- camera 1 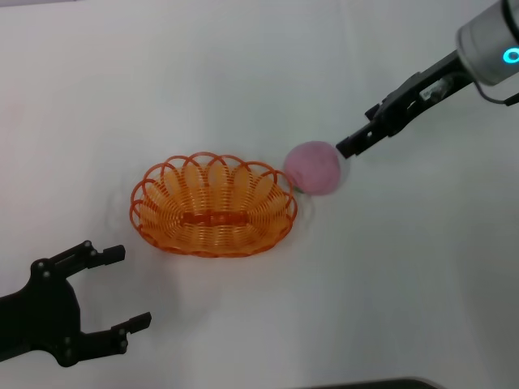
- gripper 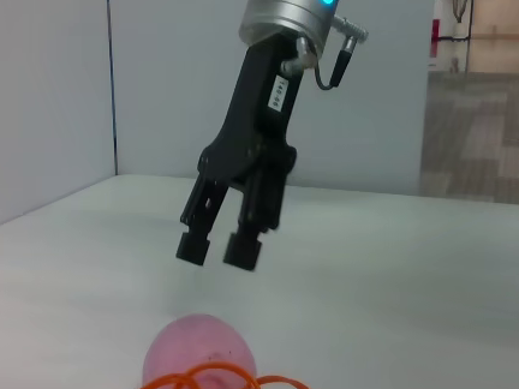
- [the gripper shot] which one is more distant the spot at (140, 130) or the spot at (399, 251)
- the spot at (140, 130)
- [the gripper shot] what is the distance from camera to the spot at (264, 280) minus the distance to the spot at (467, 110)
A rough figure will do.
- about -379 centimetres
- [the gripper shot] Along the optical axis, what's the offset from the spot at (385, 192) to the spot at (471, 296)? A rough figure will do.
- about -30 centimetres
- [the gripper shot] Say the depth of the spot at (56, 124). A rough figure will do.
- about 78 centimetres
